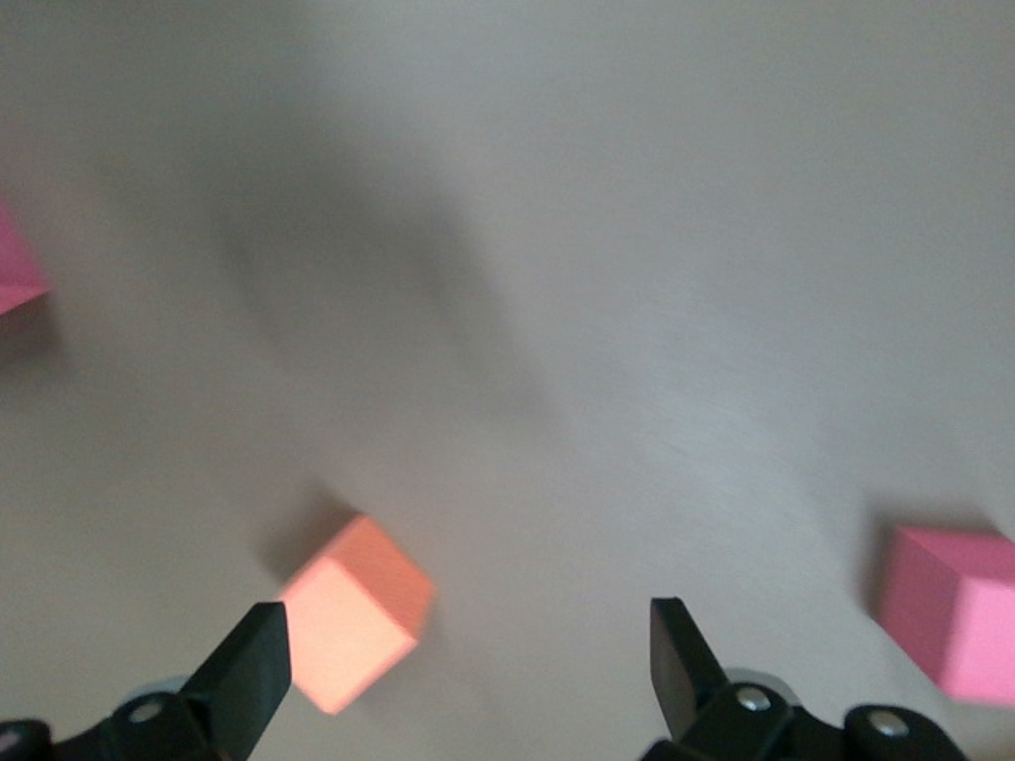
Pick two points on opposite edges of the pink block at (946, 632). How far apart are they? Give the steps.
Actual size ≈ 7.8 cm
Opposite edges: (946, 531), (946, 692)
Apparent size = 692 − 531 = 161 px
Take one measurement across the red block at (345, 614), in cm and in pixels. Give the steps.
Actual size ≈ 6.3 cm
Opposite edges: (303, 570), (393, 664)
Apparent size = √((393 − 303)² + (664 − 570)²) = 130 px
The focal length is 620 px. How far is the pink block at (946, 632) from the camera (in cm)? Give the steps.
Depth = focal length × actual size ÷ apparent size = 620 × 7.8 ÷ 161 = 30.0 cm
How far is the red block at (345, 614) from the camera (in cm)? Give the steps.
Depth = focal length × actual size ÷ apparent size = 620 × 6.3 ÷ 130 = 30.0 cm
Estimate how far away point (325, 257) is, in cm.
33.0
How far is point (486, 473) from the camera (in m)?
0.344
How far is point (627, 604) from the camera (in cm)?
35.1
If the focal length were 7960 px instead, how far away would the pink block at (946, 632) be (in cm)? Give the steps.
Depth = focal length × actual size ÷ apparent size = 7960 × 7.8 ÷ 161 = 385.6 cm
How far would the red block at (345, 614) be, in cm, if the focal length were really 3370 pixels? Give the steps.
Depth = focal length × actual size ÷ apparent size = 3370 × 6.3 ÷ 130 = 163.3 cm
